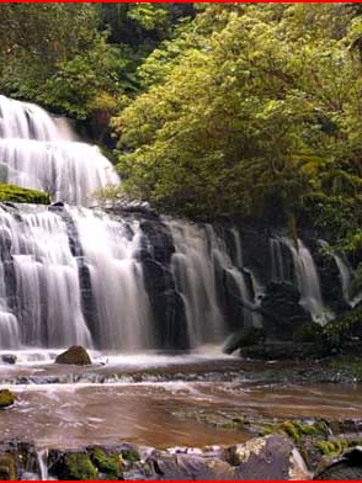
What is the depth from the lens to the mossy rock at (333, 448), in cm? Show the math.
Edge pixels: (313, 446), (349, 446)
True size parallel to the image plane ≈ 41.9 cm
Size in the image = 349 − 313 = 36 px
Focal length ≈ 700 px
Distance = focal length × true size ÷ size in the image = 700 × 41.9 ÷ 36 = 814.7 cm
